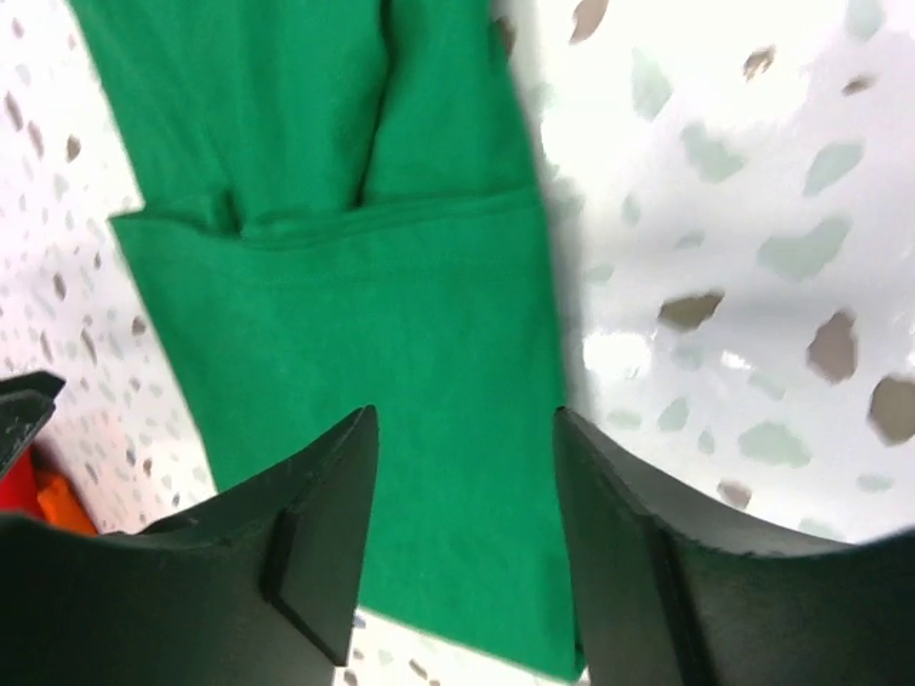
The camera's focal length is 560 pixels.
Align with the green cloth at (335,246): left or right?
left
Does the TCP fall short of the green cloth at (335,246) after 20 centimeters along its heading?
no
